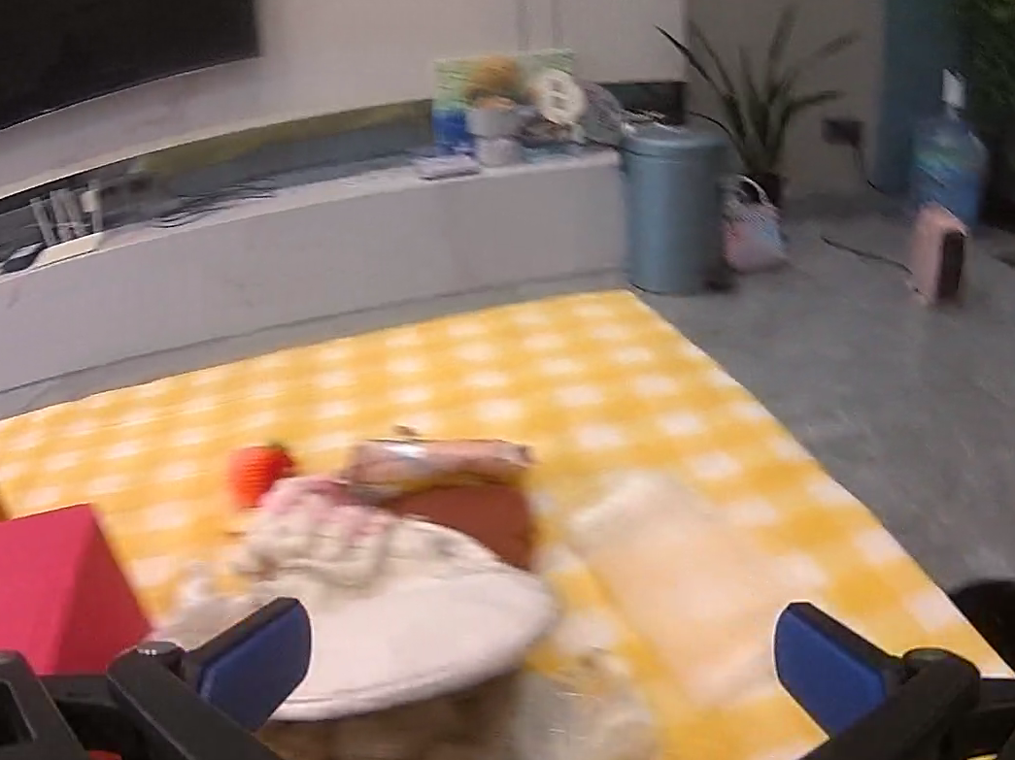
[request] Suppose the yellow cloth at (592, 378) doesn't move. Would the grey bin at (672, 167) have to travel farther from the camera or closer to the camera to reach it?
[reply] Closer
[request] I need to know whether the grey bin at (672, 167) is narrow enough for fingers that open to 100 millimetres. Is it? Return a boolean.
[reply] False
[request] With the yellow cloth at (592, 378) as the reference, is the grey bin at (672, 167) down or up on screen?
[reply] Up
[request] Left or right: which way does the yellow cloth at (592, 378) travel to reach the small orange toy in this shot?
[reply] Left
[request] Determine if the small orange toy sits right or left of the grey bin at (672, 167) in the picture.
[reply] Left
[request] In the image, is the grey bin at (672, 167) up or down from the small orange toy?
[reply] Up
